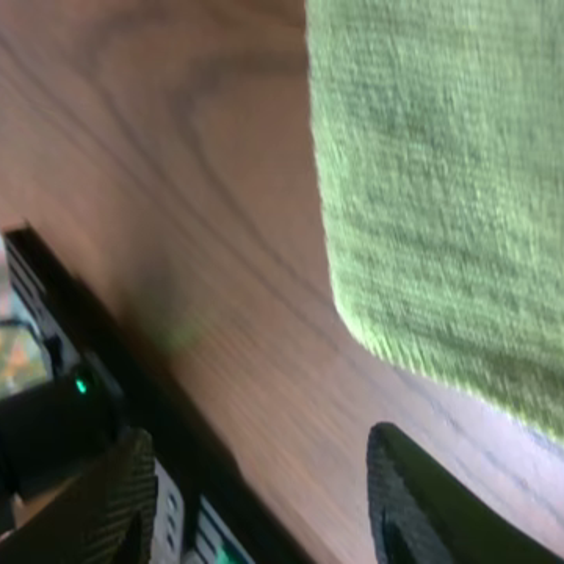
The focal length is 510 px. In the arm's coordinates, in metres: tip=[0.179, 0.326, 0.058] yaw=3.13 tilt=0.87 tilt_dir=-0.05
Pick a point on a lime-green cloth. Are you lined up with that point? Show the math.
Lime-green cloth: at (535, 124)
Spot straight below the gripper: (456, 343)
Offset right in the picture ≈ 0.009 m
Offset up in the picture ≈ 0.058 m
Picture right, in the arm's axes = (cos(yaw), sin(yaw)) = (cos(3.13), sin(3.13)) = (-1.000, 0.012)
Picture up, in the arm's axes = (-sin(yaw), cos(yaw)) = (-0.012, -1.000)
Move = offset right · picture right + offset up · picture up = 0.009 · (-1.000, 0.012) + 0.058 · (-0.012, -1.000) = (-0.010, -0.058) m
Target = tip + move = (0.179, 0.326) + (-0.010, -0.058) = (0.169, 0.268) m
Distance to move = √((-0.010)² + (-0.058)²) = 0.059 m
Lined up (within 0.02 m)? 0.059 ≥ 0.02, so no
